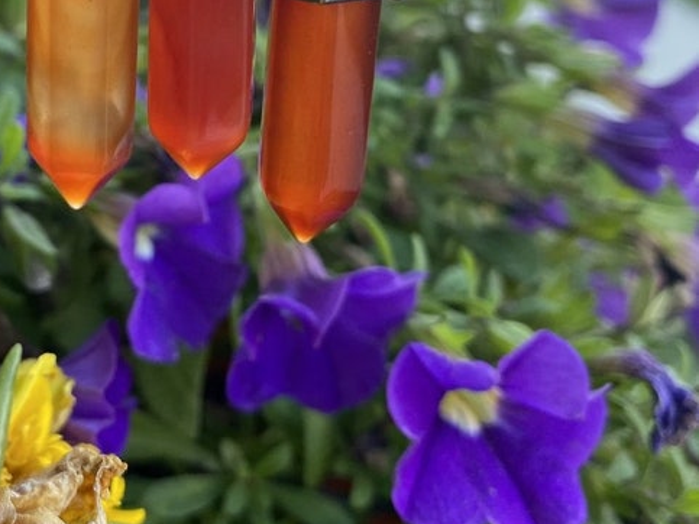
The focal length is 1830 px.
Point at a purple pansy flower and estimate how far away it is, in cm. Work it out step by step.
Pixel: (495, 440)
Endpoints: (401, 430), (598, 440)
Size in pixels = sqrt((598 - 401)^2 + (440 - 430)^2) = 197 px
Real size ≈ 2.4 cm
Depth = focal length * real size / size in pixels = 1830 * 2.4 / 197 = 22.3 cm
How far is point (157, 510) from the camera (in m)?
0.230
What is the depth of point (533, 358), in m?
0.225
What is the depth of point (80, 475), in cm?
18.2
